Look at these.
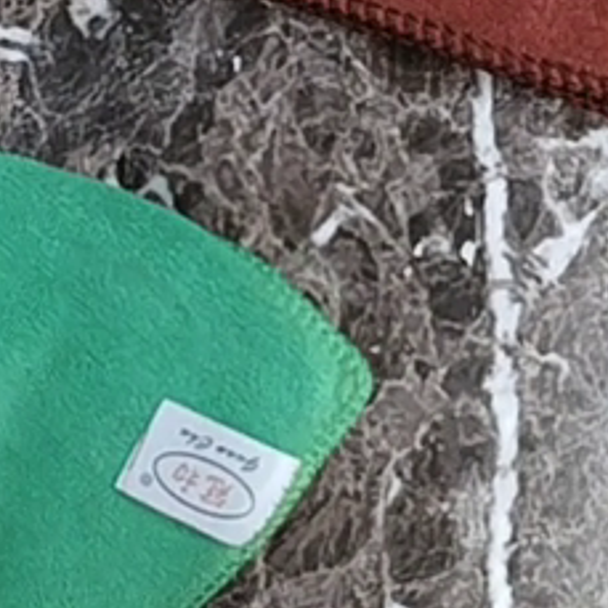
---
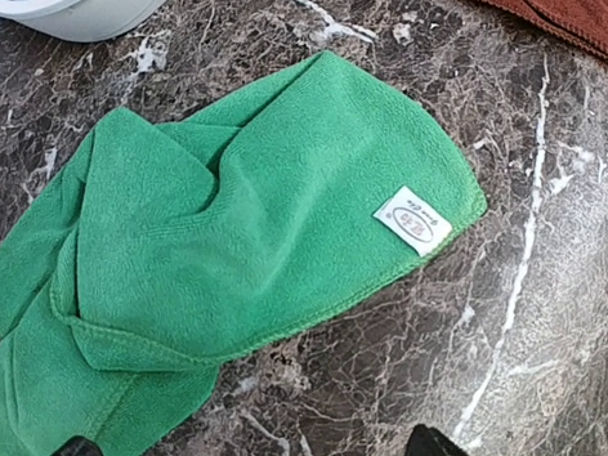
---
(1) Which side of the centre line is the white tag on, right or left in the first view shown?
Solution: left
